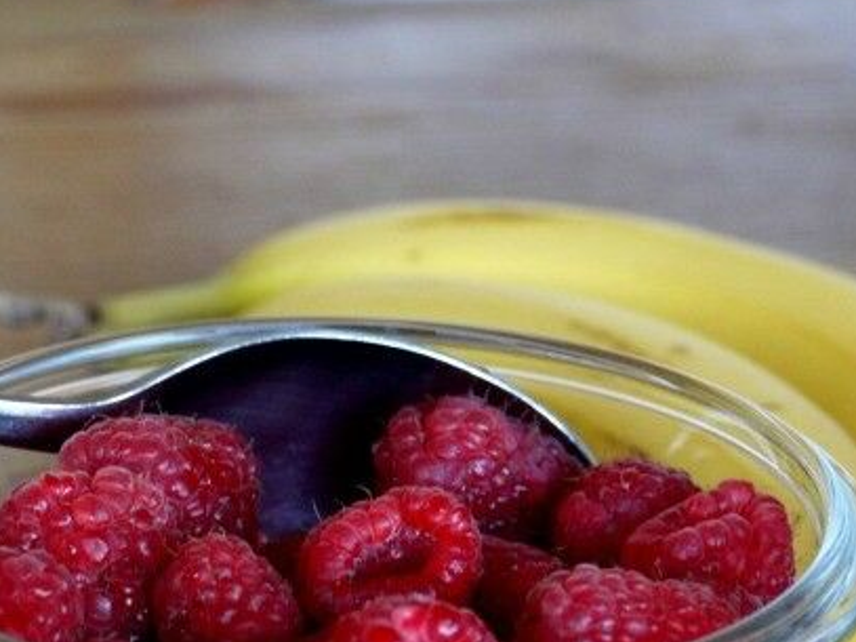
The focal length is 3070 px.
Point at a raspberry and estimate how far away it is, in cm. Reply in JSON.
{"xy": [610, 619], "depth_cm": 30.0}
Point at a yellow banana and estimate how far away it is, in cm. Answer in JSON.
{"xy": [667, 285], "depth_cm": 46.5}
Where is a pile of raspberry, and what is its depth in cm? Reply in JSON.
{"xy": [394, 592], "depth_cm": 31.1}
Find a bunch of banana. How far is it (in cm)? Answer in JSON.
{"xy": [753, 350], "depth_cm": 44.5}
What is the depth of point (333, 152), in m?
0.602
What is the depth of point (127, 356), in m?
0.372
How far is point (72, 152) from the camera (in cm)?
60.4
